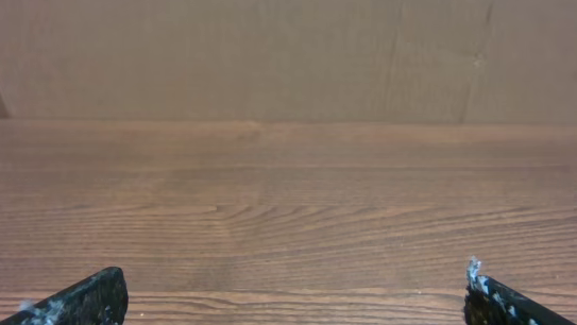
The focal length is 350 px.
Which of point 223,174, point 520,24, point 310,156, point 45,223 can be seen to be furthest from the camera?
point 520,24

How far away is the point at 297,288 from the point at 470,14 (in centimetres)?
50.3

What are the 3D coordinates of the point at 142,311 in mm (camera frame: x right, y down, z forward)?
(-118, 122, 283)

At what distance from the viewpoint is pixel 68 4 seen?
54.7 cm

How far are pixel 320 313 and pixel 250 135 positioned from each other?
352mm

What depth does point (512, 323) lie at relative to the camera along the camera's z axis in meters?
0.072

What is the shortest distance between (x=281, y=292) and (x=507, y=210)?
0.286m

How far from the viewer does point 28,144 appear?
54.6 cm

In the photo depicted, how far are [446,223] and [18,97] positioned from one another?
0.719m

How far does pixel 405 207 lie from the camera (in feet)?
1.314

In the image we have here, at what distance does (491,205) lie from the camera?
15.78 inches

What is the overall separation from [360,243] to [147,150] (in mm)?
354

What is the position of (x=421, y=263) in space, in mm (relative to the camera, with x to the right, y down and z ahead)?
(127, 97, 324)

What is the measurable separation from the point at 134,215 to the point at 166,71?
292mm

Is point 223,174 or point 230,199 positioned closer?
point 230,199

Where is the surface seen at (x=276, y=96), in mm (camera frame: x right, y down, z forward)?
(-20, -116, 607)

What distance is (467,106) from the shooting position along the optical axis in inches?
23.95

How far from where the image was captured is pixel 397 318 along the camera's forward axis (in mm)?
274

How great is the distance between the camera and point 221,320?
27.5cm

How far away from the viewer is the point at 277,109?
61.9cm

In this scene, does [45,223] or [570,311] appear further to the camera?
[45,223]

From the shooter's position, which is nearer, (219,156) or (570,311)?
(570,311)

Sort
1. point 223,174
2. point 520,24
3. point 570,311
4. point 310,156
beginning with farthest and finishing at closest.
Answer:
point 520,24 → point 310,156 → point 223,174 → point 570,311
